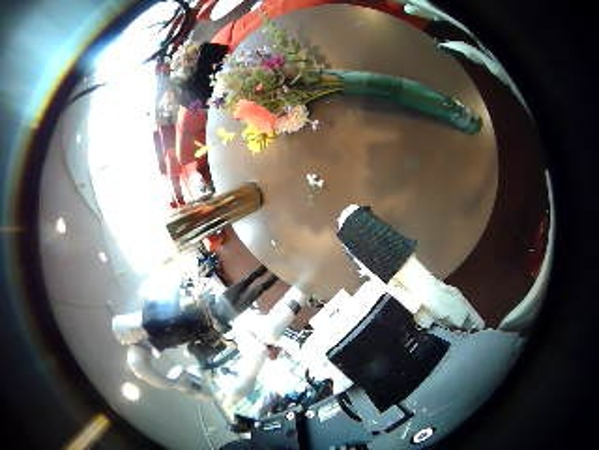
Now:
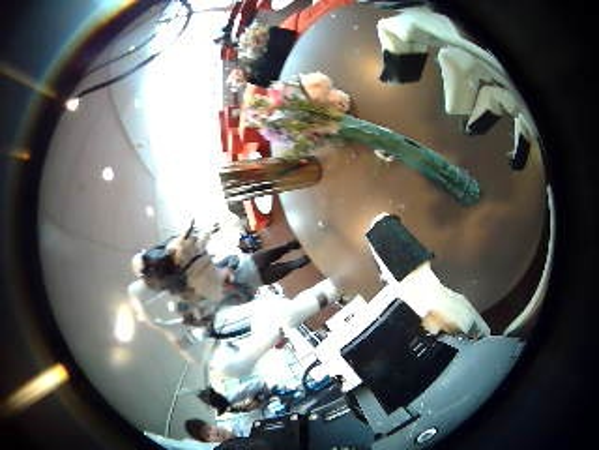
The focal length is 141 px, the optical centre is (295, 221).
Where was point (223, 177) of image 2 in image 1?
[171, 227]
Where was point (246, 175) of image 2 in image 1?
[191, 219]
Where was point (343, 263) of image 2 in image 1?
[304, 270]
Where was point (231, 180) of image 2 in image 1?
[178, 228]
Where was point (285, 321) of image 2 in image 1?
[269, 335]
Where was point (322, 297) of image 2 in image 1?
[295, 304]
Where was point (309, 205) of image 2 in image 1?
[259, 226]
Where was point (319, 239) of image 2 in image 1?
[275, 254]
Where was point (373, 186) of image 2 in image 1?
[310, 205]
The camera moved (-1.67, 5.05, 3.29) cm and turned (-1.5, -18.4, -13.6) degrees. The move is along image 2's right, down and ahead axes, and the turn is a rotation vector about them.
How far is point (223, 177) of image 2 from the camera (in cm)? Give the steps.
Same point in image 1: (171, 227)
Lens distortion: too large to triangulate
Depth by eye ≈ 29.0 cm
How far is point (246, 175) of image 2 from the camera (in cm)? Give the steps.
Same point in image 1: (191, 219)
Lens distortion: too large to triangulate
Depth by eye ≈ 30.9 cm
